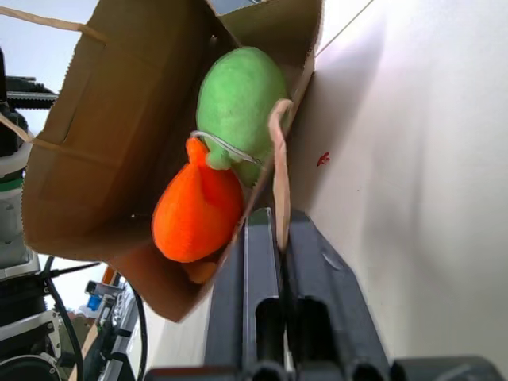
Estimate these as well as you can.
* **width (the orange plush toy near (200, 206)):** 0.049 m
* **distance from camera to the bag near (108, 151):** 0.231 m
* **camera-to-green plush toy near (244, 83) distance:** 0.183 m
